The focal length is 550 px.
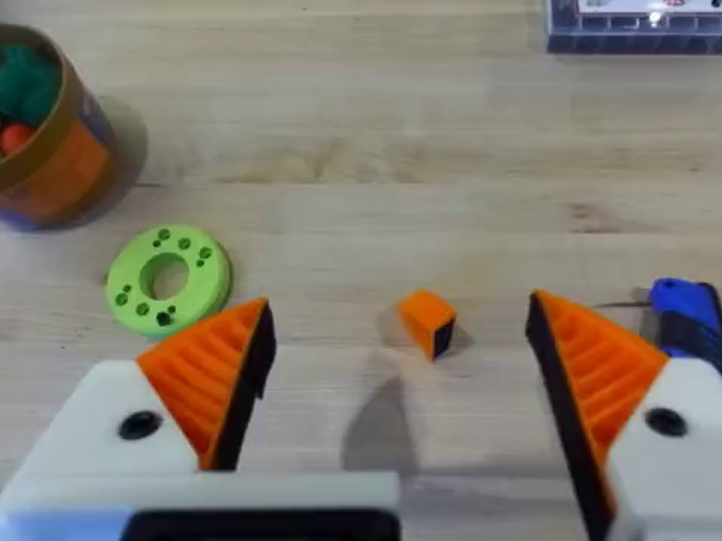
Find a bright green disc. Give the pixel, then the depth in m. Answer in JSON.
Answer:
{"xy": [164, 278], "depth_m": 0.441}

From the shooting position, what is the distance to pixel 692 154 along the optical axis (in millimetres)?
442

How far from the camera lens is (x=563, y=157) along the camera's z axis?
45.3cm

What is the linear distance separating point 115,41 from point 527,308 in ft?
1.500

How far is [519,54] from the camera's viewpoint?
0.492 metres

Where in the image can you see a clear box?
(653,23)

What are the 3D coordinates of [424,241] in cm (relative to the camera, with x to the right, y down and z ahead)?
(5.1, -2.4, 43.7)

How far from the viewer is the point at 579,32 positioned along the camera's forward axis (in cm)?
46.1

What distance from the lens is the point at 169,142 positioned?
0.492 metres

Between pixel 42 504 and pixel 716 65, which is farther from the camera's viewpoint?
pixel 716 65

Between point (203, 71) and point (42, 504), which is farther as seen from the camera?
point (203, 71)

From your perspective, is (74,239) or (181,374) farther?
(74,239)

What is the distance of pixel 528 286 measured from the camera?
417 millimetres

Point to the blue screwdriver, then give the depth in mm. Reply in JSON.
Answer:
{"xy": [688, 314], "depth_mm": 365}

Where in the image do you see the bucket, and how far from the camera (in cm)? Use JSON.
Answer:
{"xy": [56, 166], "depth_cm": 42.0}

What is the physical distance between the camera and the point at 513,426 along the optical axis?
15.08 inches

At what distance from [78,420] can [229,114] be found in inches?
16.38

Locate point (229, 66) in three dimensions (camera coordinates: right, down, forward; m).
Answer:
(-0.121, -0.189, 0.515)

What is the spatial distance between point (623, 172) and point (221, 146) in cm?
34.2

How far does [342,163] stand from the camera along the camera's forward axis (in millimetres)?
469

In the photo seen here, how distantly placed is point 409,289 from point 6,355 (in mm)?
311
